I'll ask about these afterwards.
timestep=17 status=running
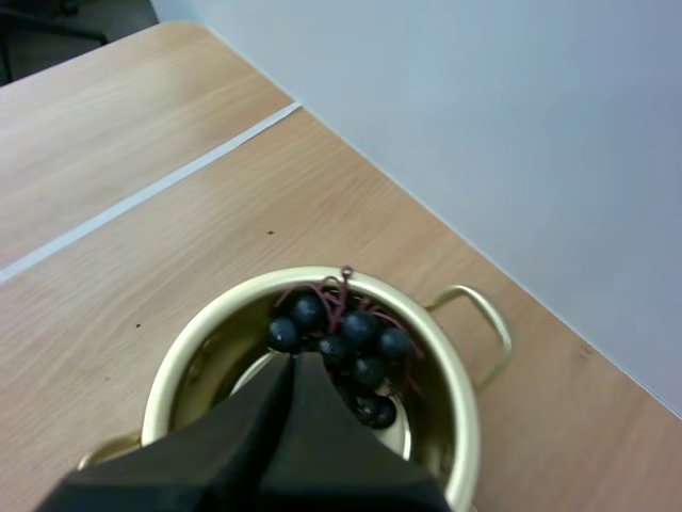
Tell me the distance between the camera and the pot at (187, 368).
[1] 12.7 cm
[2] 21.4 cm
[2]
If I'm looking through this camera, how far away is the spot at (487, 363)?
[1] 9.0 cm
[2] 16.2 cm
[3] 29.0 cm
[3]
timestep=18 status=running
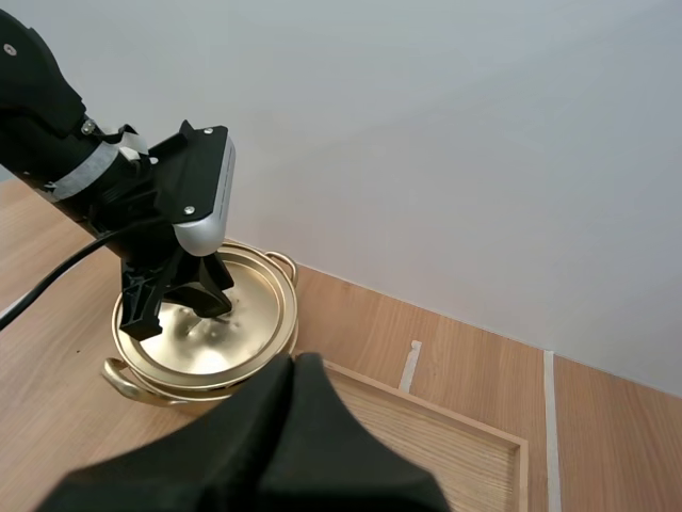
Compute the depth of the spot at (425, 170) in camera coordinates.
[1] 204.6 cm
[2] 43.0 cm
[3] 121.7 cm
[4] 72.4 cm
[2]
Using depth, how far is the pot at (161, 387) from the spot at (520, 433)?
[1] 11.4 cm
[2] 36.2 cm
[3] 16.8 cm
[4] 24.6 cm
[2]
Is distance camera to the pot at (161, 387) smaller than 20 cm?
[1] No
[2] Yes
[1]
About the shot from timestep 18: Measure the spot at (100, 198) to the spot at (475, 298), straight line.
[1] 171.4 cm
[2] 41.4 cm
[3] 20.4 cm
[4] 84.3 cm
[2]
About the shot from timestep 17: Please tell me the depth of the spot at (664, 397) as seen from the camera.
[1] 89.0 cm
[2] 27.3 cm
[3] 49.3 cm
[2]
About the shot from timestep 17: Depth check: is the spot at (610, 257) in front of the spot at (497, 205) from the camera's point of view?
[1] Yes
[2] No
[1]
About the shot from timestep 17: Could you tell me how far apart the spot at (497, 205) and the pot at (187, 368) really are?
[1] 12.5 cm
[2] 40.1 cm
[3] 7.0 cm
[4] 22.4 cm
[4]
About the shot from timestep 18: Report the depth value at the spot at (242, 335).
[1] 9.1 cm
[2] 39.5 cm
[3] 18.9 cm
[2]
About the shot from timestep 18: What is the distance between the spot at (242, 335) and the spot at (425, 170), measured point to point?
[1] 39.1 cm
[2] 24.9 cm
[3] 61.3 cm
[2]
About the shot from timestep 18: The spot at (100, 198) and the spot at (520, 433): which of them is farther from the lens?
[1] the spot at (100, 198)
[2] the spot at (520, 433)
[2]
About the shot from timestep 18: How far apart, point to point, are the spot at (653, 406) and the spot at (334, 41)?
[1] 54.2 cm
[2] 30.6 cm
[1]
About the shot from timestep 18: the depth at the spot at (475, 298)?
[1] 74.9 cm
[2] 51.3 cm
[2]
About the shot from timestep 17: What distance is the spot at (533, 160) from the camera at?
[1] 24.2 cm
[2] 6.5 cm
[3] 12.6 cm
[1]
